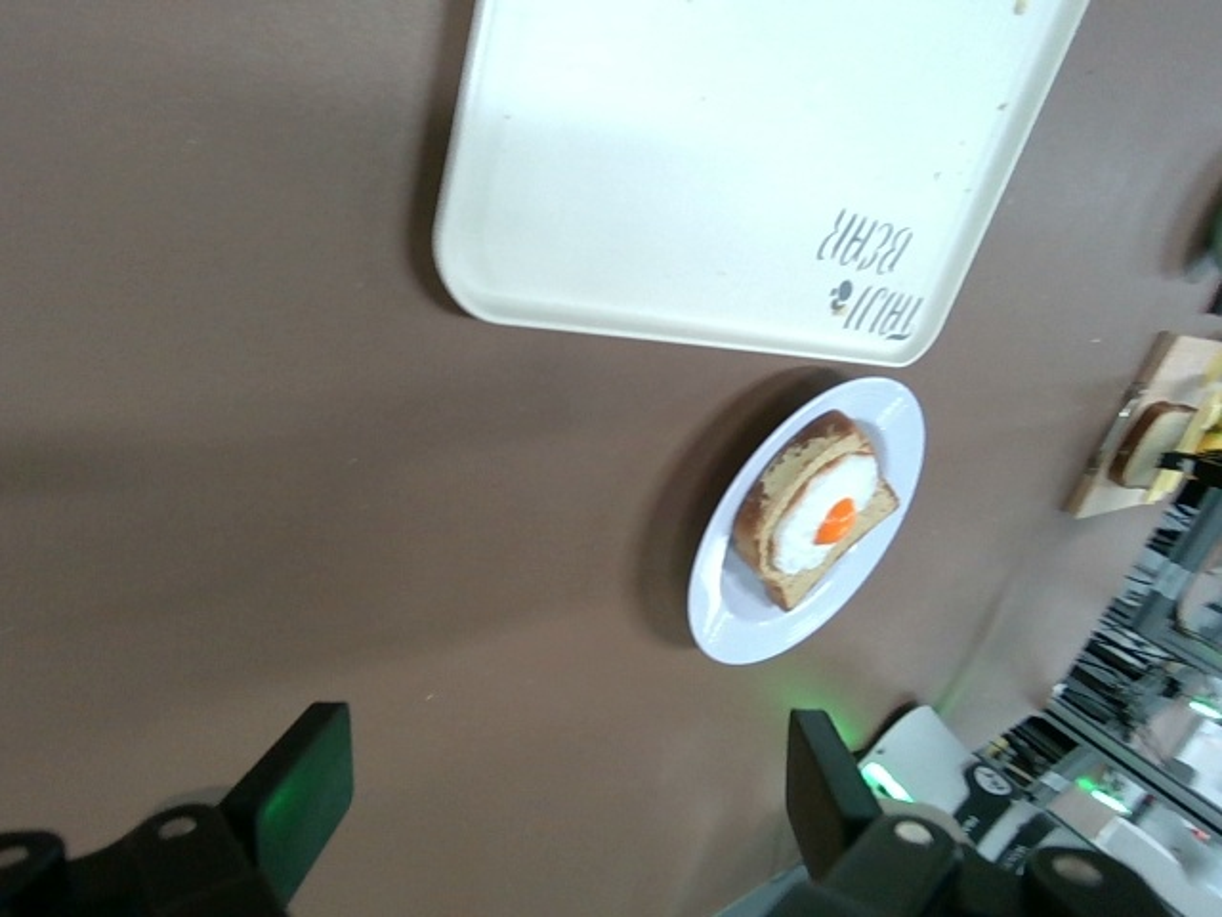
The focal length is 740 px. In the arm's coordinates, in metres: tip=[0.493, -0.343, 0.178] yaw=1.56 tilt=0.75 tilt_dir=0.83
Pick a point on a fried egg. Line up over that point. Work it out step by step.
Fried egg: at (829, 505)
Going straight down, the gripper lands at: (320, 425)
Error right in the image: about 0.263 m
Error up in the image: about -0.120 m
Image right, in the arm's axes = (cos(yaw), sin(yaw)) = (cos(1.56), sin(1.56)) = (0.011, 1.000)
Image up, in the arm's axes = (-sin(yaw), cos(yaw)) = (-1.000, 0.011)
Move = error right * image right + error up * image up = 0.263 * (0.011, 1.000) + (-0.120) * (-1.000, 0.011) = (0.123, 0.262) m
Target = tip + move = (0.493, -0.343) + (0.123, 0.262) = (0.616, -0.081) m
Distance to move = sqrt(0.123^2 + 0.262^2) = 0.289 m
Lined up before moving (within 0.02 m)? 0.289 >= 0.02, so no
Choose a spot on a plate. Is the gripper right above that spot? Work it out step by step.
Plate: at (739, 629)
Going straight down, the gripper lands at: (320, 425)
Error right in the image: about 0.226 m
Error up in the image: about -0.226 m
Image right, in the arm's axes = (cos(yaw), sin(yaw)) = (cos(1.56), sin(1.56)) = (0.011, 1.000)
Image up, in the arm's axes = (-sin(yaw), cos(yaw)) = (-1.000, 0.011)
Move = error right * image right + error up * image up = 0.226 * (0.011, 1.000) + (-0.226) * (-1.000, 0.011) = (0.228, 0.224) m
Target = tip + move = (0.493, -0.343) + (0.228, 0.224) = (0.721, -0.119) m
Distance to move = sqrt(0.228^2 + 0.224^2) = 0.320 m
Lined up (within 0.02 m)? 0.320 >= 0.02, so no
